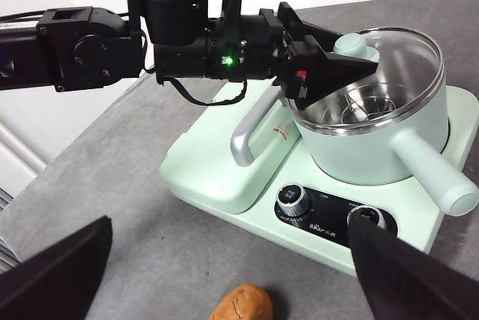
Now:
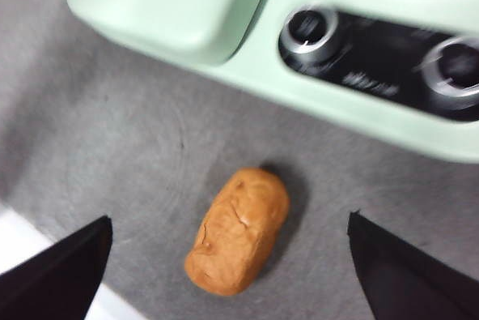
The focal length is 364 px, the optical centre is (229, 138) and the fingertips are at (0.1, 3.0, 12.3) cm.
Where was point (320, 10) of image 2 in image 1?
[297, 185]
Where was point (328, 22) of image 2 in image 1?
[300, 192]
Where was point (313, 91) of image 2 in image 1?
[292, 232]
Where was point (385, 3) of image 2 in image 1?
[331, 186]
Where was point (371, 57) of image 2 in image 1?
[323, 215]
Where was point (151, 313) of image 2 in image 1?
out of view
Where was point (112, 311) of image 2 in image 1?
out of view
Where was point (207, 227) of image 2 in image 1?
[214, 315]
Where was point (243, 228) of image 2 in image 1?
[237, 317]
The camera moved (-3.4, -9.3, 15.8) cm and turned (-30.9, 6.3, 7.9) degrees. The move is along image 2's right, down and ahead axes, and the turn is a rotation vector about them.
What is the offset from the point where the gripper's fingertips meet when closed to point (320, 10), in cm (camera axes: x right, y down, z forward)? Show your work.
Match in image 1: (297, 185)
Lens distortion: small
With the camera's turn undone = (297, 185) rotated by (30.9, -6.3, -7.9) degrees = (251, -27)
Parallax in x = 251 - 320 = -69 px
Pixels from centre = 251 - 229 = 22 px
Depth = (focal length * move right - pixels from centre * move ahead) / parallax = (364 * (-3.4) - 22 * 15.8) / (-69) = (-1237.6 - 347.6) / (-69) = -1585.2 / (-69) = 23.0 cm
Right of the camera = (x - centre x) * depth / focal length = (320 - 229) * 23.0 / 364 = 5.8 cm
Down from the camera = (y - centre y) * depth / focal length = (10 - 138) * 23.0 / 364 = -8.1 cm
From the fingertips = (right, down, depth) - fingertips = (5.8, -8.1, 23.0) - (0.1, 3.0, 12.3) = (5.7, -11.1, 10.7) cm
Between the fingers? no
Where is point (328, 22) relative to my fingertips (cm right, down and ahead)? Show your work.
Match in image 1: (300, 192)
Lens distortion: small
With the camera's turn undone = (300, 192) rotated by (30.9, -6.3, -7.9) degrees = (255, -20)
Parallax in x = 255 - 328 = -73 px
Pixels from centre = 255 - 229 = 26 px
Depth = (focal length * move right - pixels from centre * move ahead) / parallax = (364 * (-3.4) - 26 * 15.8) / (-73) = (-1237.6 - 410.8) / (-73) = -1648.4 / (-73) = 22.6 cm
Right of the camera = (x - centre x) * depth / focal length = (328 - 229) * 22.6 / 364 = 6.1 cm
Down from the camera = (y - centre y) * depth / focal length = (22 - 138) * 22.6 / 364 = -7.2 cm
From the fingertips = (right, down, depth) - fingertips = (6.1, -7.2, 22.6) - (0.1, 3.0, 12.3) = (6.0, -10.2, 10.3) cm
Between the fingers? no
